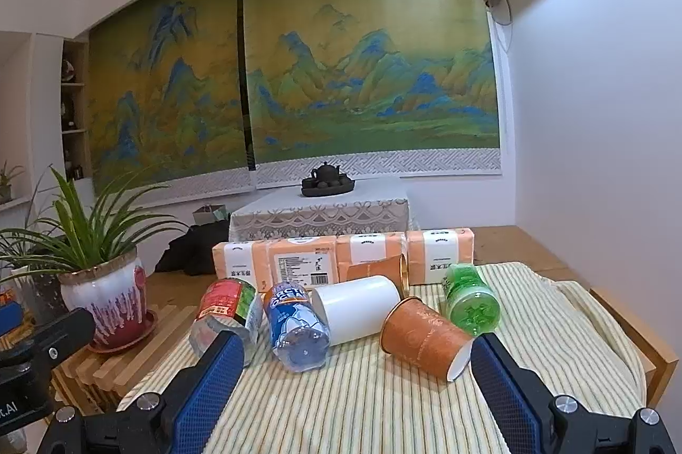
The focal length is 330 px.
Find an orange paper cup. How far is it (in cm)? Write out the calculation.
Position in the image: (426, 343)
Endpoints: (411, 365), (442, 316)
Size in the image = sqrt((442 - 411)**2 + (365 - 316)**2) = 58 px
Actual size ~ 5.9 cm
Depth = focal length * actual size / size in the image = 330 * 5.9 / 58 = 33.6 cm
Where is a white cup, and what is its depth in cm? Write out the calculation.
Position in the image: (357, 311)
Endpoints: (350, 281), (366, 337)
Size in the image = sqrt((366 - 350)**2 + (337 - 281)**2) = 58 px
Actual size ~ 7.0 cm
Depth = focal length * actual size / size in the image = 330 * 7.0 / 58 = 39.8 cm
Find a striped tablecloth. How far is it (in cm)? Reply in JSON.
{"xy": [355, 429], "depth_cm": 26.1}
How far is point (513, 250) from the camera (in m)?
1.47
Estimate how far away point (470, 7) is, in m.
1.45
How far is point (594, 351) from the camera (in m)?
0.30
